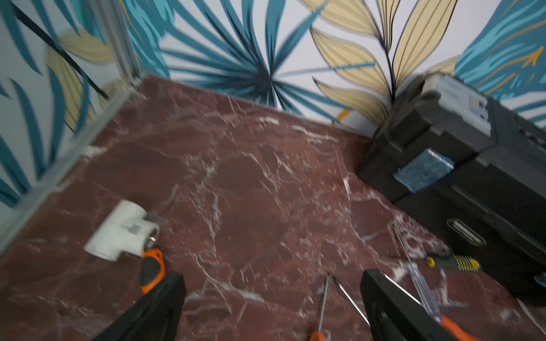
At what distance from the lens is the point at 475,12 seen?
32.8 cm

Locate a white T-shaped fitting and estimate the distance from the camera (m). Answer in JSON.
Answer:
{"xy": [122, 233], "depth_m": 0.227}

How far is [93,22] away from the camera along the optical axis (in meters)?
0.35

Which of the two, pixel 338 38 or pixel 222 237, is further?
pixel 338 38

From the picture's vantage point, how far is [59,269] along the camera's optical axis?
0.22 metres

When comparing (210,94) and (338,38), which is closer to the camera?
(338,38)

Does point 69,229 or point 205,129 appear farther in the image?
point 205,129

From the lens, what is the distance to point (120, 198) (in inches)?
11.02

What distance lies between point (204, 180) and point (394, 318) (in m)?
0.30

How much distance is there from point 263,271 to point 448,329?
28.3 centimetres

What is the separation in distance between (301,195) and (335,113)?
0.25 m

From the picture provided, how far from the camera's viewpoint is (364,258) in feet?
1.06

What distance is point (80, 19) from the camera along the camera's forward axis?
0.33 meters

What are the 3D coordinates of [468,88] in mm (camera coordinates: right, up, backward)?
(350, 135, -340)

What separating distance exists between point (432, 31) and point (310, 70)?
0.23m

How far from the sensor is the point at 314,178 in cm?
38.7

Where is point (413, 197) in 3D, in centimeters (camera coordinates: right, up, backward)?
(26.4, -4.8, -35.6)

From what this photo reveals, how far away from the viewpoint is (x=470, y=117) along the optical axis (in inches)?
11.11
